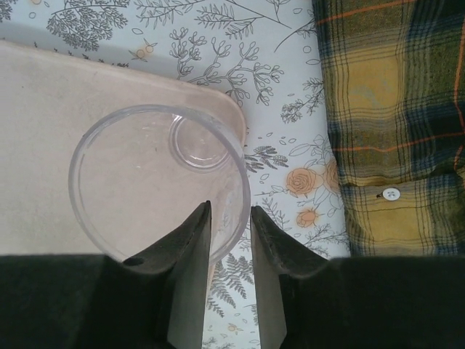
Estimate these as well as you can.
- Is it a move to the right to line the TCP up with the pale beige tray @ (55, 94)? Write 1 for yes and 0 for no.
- 0
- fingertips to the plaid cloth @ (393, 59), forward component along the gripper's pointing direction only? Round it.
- approx. 11 centimeters
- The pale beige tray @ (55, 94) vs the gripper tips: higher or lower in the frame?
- higher
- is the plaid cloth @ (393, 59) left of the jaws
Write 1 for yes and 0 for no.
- 0
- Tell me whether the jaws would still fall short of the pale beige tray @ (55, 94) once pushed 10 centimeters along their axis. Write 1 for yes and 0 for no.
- 1
